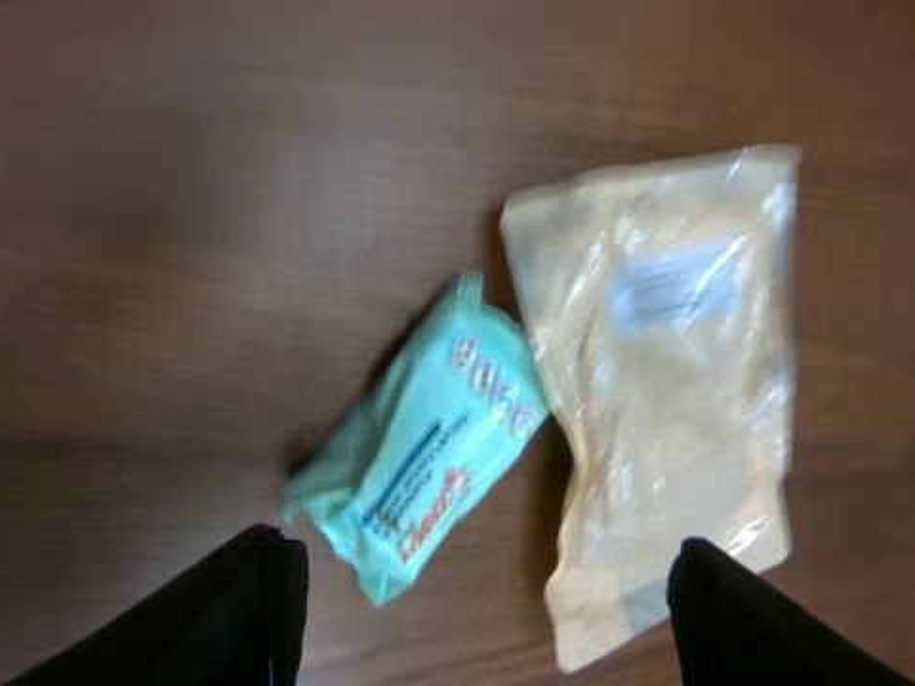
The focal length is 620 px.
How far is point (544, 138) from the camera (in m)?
0.28
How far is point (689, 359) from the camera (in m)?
0.29
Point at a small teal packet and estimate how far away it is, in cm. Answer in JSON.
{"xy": [429, 439], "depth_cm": 25.1}
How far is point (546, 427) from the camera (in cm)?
30.1
